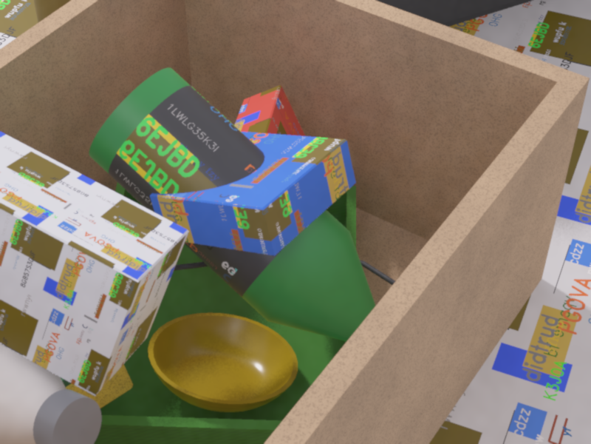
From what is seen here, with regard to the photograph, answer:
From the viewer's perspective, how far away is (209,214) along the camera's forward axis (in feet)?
1.846

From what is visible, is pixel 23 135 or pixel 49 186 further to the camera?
pixel 23 135

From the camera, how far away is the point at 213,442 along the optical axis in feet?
2.024

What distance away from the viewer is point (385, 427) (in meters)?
0.544

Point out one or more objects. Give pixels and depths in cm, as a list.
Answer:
- bottle (215, 154): 57.6 cm

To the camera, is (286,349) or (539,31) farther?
(539,31)

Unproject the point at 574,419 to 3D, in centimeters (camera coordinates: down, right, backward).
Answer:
(11.9, 16.9, -65.6)

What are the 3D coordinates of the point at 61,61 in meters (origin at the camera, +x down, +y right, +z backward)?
(-0.099, -0.145, -0.668)

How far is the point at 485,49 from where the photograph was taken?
2.090 feet

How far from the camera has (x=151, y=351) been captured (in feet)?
2.096

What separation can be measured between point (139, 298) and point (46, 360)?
0.056 metres

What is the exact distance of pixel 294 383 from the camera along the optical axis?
667 millimetres

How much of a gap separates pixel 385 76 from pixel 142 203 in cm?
18.8

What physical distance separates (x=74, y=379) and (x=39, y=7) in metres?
0.372

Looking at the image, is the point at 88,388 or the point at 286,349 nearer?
the point at 88,388

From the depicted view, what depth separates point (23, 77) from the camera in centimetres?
64.4

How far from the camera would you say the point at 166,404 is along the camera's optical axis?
25.83 inches

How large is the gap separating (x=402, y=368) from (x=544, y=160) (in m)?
0.159
